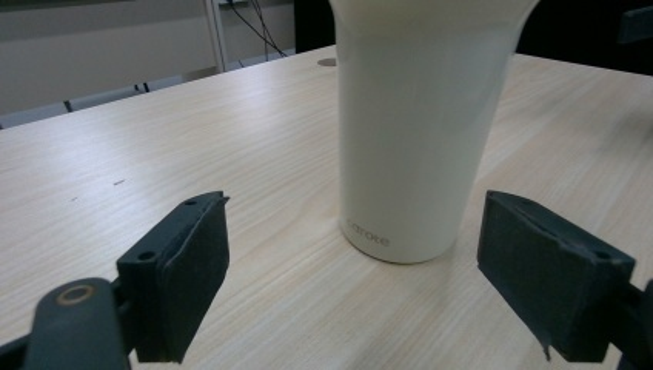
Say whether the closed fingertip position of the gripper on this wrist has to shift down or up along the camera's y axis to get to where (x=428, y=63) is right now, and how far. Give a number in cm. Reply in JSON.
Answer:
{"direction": "up", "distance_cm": 5.5}

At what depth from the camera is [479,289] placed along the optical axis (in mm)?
183

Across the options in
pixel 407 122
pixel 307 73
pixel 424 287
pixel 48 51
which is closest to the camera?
pixel 407 122

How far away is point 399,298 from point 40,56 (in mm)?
1495

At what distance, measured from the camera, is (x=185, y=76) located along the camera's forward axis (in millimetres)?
1449

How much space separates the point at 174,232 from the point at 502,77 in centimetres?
14.8

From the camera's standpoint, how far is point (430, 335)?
16.2 cm

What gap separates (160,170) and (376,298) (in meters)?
0.21

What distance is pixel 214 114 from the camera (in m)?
0.39

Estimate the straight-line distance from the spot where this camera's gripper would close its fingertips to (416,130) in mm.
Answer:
60

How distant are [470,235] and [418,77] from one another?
12.3cm

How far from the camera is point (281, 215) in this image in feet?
0.78

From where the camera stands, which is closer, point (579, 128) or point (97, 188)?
point (97, 188)

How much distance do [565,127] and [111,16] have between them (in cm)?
144.7

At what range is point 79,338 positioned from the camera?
5.0cm

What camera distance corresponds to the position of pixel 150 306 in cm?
6.6

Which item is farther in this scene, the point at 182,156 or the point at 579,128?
the point at 579,128

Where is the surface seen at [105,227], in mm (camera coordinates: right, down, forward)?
(-151, 30, 228)

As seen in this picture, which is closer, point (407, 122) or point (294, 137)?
point (407, 122)

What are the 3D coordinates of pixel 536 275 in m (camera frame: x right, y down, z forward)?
(0.048, 0.021, 0.075)

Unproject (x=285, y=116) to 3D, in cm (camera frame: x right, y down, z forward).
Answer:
(-4.5, -7.8, 38.2)

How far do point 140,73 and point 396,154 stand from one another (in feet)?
4.83

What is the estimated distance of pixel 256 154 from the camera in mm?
308

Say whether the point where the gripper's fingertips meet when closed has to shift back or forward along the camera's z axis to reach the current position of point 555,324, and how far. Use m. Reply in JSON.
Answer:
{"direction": "back", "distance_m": 0.043}

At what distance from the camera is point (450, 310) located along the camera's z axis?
17.3cm

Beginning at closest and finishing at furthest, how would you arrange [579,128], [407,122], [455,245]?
[407,122], [455,245], [579,128]

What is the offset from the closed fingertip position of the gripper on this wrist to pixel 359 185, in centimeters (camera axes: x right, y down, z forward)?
(0.8, -0.6, 7.1)
